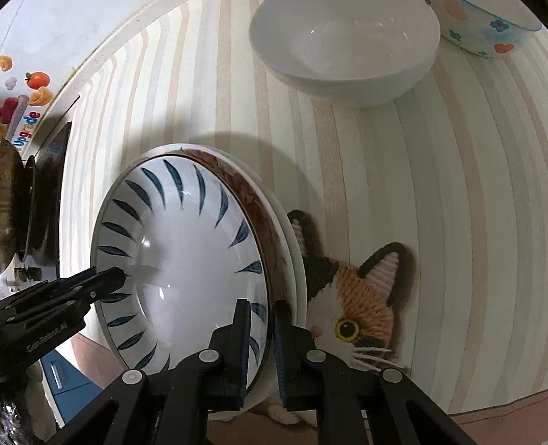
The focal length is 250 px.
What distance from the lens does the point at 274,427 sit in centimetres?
15.9

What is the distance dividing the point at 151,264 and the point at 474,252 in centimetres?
23.6

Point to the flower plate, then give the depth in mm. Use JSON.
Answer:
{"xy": [255, 195], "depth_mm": 131}

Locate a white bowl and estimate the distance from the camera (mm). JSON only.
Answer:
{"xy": [345, 41], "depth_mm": 161}

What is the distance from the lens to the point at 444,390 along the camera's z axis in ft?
0.379

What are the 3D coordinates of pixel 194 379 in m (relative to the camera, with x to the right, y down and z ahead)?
(-0.023, 0.046, 0.061)

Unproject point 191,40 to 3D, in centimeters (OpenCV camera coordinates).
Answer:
(-9.2, -21.9, 22.7)

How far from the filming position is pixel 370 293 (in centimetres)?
14.5

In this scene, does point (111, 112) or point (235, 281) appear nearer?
point (235, 281)

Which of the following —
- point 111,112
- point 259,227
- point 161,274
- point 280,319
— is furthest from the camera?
point 111,112

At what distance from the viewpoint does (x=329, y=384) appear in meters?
0.061

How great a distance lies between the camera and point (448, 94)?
0.427 feet

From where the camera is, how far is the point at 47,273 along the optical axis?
35.4 cm

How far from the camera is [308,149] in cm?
16.8

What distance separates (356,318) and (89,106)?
50.1 centimetres

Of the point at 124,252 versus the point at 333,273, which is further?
the point at 124,252

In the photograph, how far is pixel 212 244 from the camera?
0.527 feet

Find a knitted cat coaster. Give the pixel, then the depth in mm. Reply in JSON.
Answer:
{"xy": [357, 292], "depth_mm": 149}

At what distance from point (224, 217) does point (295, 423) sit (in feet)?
0.562

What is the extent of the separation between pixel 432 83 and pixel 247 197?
0.518ft

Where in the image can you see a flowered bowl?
(479,13)
